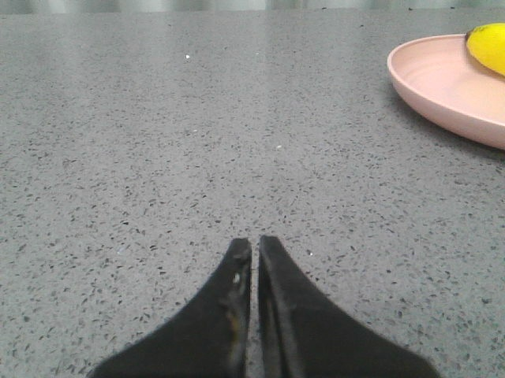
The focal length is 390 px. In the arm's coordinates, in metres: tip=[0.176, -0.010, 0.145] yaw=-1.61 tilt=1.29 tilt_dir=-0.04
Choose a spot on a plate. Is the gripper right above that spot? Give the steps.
Plate: at (442, 87)
Going straight down, the gripper lands at: (247, 354)
Error right in the picture ≈ 0.161 m
Error up in the picture ≈ 0.234 m
Picture right, in the arm's axes = (cos(yaw), sin(yaw)) = (cos(-1.61), sin(-1.61)) = (-0.039, -0.999)
Picture up, in the arm's axes = (-sin(yaw), cos(yaw)) = (0.999, -0.039)
Move = error right × picture right + error up × picture up = 0.161 × (-0.039, -0.999) + 0.234 × (0.999, -0.039) = (0.227, -0.170) m
New position = tip + move = (0.176, -0.010) + (0.227, -0.170) = (0.403, -0.180) m
Length of the move = √(0.227² + (-0.170)²) = 0.284 m
Lined up (within 0.02 m)? 0.284 ≥ 0.02, so no
